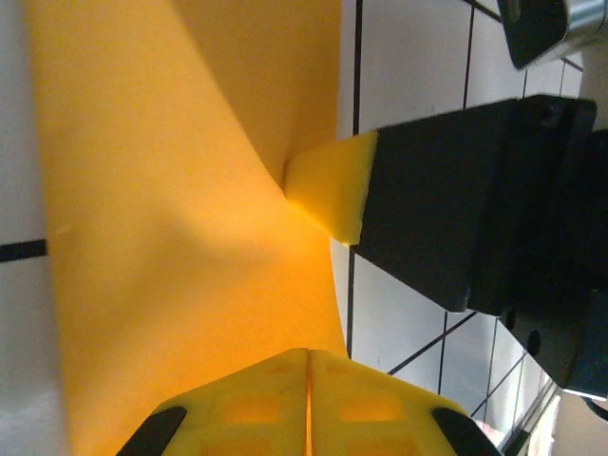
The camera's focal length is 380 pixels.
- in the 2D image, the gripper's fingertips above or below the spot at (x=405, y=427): above
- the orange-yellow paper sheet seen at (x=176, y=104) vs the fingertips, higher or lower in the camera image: higher
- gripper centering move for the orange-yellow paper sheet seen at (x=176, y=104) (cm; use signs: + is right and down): (-3.6, -5.8)
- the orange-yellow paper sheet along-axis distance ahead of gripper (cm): 3.7
